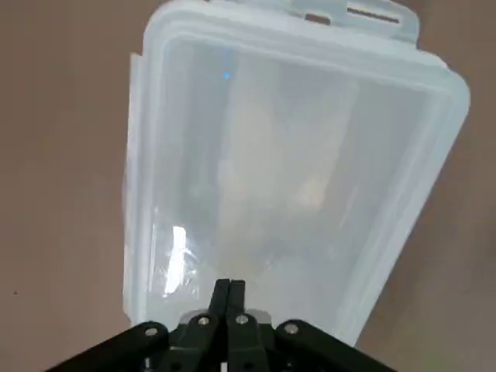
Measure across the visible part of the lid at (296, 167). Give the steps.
Physical size: about 27.0 cm
Endpoints: (128, 159), (437, 175)
Size in the image = sqrt((437 - 128)^2 + (175 - 159)^2) = 309 px
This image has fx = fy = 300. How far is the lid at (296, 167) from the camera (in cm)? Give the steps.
Depth = focal length * physical size / size in the image = 300 * 27.0 / 309 = 26.2 cm
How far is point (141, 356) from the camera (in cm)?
9.6
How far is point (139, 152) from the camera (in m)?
0.259
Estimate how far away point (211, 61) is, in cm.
23.1
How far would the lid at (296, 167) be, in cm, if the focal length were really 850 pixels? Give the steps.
Depth = focal length * physical size / size in the image = 850 * 27.0 / 309 = 74.3 cm
